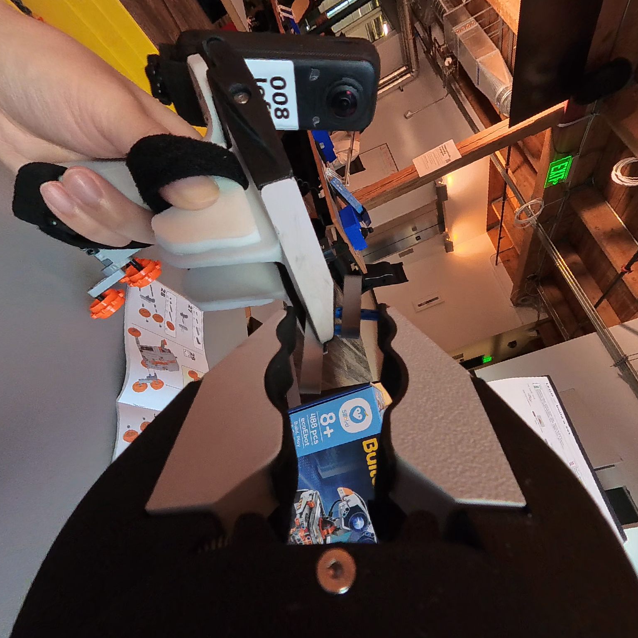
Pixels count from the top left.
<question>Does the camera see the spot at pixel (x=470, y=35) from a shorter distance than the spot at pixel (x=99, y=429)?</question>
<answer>no</answer>
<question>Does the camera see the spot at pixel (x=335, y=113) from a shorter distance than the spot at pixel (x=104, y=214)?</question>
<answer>no</answer>
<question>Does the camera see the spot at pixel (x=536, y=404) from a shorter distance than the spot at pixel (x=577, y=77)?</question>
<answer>yes</answer>
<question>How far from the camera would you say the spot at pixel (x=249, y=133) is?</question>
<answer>138 millimeters</answer>
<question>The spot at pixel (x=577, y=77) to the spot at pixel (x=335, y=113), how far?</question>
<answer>3909 millimeters</answer>
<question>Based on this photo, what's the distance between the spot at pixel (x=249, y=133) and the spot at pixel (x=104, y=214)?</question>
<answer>77 millimeters</answer>
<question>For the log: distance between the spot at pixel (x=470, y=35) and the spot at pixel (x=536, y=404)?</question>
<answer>5422 millimeters</answer>
